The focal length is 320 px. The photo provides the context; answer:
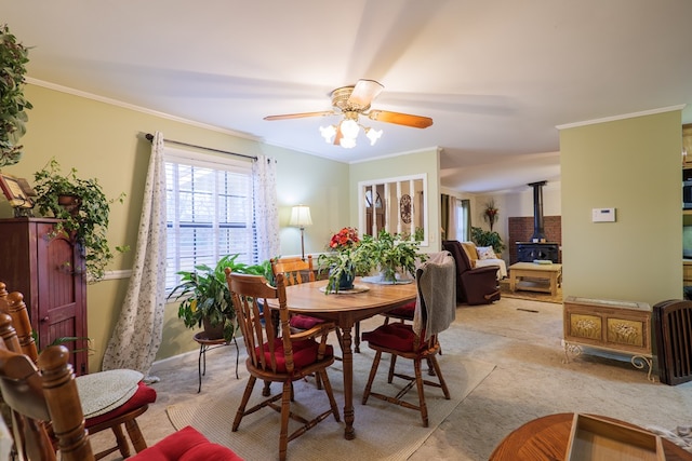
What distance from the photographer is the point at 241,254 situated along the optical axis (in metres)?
3.71

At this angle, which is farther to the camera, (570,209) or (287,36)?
(570,209)

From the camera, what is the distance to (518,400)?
234 cm

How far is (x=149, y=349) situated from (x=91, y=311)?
1.82 feet

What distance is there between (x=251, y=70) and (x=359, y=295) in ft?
5.68

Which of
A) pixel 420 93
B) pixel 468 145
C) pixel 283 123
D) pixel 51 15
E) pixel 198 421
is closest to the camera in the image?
pixel 51 15

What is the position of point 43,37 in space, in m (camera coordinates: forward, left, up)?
(1.84, 1.71, 1.10)

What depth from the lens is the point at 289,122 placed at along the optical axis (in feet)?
10.9

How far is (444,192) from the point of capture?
27.6 ft

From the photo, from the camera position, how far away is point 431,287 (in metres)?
2.01

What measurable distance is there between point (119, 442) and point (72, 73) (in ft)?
7.87

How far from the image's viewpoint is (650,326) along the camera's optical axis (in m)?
2.66

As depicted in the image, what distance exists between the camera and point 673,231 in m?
2.94

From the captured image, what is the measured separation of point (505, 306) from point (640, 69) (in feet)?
12.8

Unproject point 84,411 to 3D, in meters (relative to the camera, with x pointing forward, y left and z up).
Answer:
(1.28, 1.03, -0.72)

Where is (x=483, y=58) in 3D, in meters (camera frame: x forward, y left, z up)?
(2.08, -0.89, 1.10)

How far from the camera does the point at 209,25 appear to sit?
1.76 metres

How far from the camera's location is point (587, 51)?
6.61 feet

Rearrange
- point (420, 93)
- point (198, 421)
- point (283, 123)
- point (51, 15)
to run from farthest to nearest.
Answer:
point (283, 123)
point (420, 93)
point (198, 421)
point (51, 15)

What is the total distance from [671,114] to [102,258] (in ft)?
16.5

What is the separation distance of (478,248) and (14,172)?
7.44 meters

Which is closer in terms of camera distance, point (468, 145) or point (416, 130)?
point (416, 130)

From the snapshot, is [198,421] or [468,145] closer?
[198,421]
